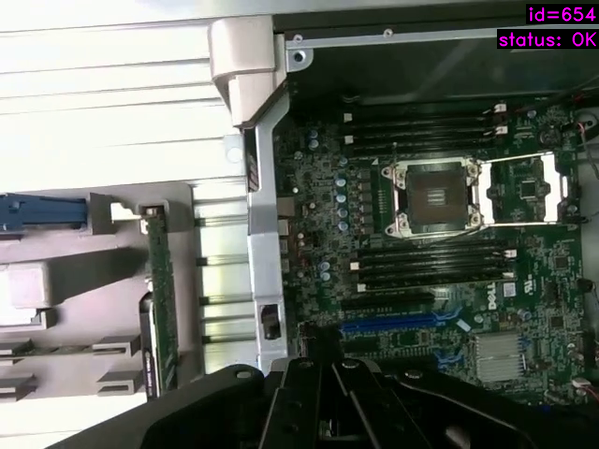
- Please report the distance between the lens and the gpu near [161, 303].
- 0.305 metres
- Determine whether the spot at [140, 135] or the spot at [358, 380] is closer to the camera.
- the spot at [358, 380]
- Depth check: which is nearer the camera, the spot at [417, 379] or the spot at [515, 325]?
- the spot at [417, 379]
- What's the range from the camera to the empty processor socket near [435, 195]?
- 0.353 metres
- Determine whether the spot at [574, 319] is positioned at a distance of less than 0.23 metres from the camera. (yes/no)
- no
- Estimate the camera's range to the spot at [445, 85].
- 0.316 metres
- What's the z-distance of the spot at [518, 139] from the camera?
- 0.354 metres
